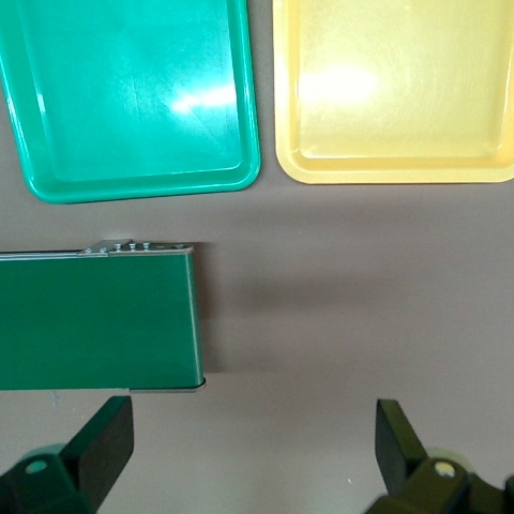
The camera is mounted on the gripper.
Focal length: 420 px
(1) Which way should the camera pan to bring the yellow tray at pixel x=401, y=91 to the middle of the frame: right or left?
Solution: right
(2) Is it true that the part of the green tray at pixel x=129, y=93 is anywhere but the left half of the image?
Solution: no
(3) If you push the green tray at pixel x=129, y=93 toward the centre of the photo, on which side of it are you, right or left?
Solution: left
